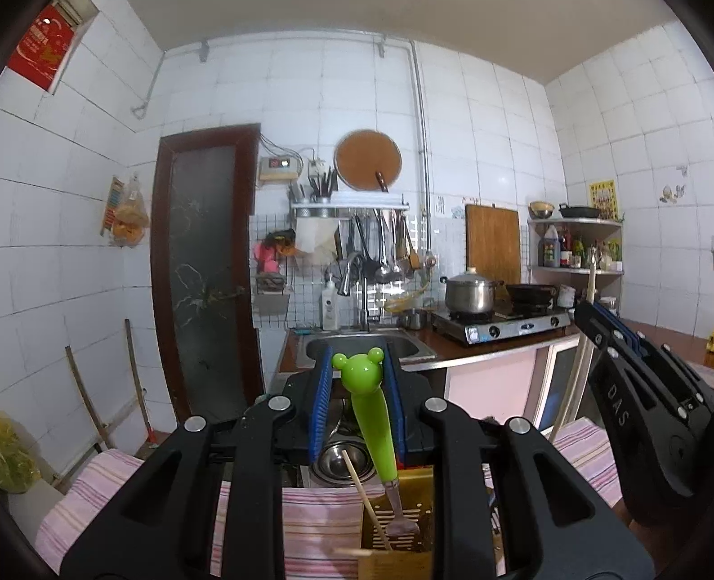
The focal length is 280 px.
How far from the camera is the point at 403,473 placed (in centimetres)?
23.3

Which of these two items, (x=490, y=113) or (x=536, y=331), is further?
(x=490, y=113)

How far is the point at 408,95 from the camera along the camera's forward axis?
4.601ft

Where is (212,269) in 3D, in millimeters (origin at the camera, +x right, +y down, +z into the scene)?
(-783, -105, 1361)

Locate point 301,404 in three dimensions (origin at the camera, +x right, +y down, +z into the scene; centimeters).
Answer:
(-1.7, 3.6, 8.0)

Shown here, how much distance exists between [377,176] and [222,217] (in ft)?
2.844

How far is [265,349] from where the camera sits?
1.436 m

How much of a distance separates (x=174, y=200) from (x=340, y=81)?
3.951 ft

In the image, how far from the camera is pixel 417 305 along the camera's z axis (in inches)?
58.78

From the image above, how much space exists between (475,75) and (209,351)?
8.524 feet

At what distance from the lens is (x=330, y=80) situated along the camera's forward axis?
131.6 centimetres

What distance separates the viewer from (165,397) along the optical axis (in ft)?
4.496

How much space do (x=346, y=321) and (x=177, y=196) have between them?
1201 millimetres

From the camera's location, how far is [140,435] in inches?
45.92

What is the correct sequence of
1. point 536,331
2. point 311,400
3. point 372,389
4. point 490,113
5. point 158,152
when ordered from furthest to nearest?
1. point 490,113
2. point 158,152
3. point 536,331
4. point 372,389
5. point 311,400

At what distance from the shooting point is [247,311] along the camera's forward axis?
1.411 meters

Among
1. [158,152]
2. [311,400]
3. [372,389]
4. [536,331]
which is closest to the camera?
[311,400]

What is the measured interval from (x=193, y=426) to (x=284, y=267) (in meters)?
1.380

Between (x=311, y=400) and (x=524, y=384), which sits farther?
(x=524, y=384)

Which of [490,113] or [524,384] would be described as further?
[490,113]

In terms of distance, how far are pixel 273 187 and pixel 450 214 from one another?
100.6 centimetres

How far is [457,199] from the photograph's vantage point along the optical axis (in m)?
1.520

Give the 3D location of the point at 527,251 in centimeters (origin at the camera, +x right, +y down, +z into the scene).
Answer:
(117.9, -26.0, 164.9)
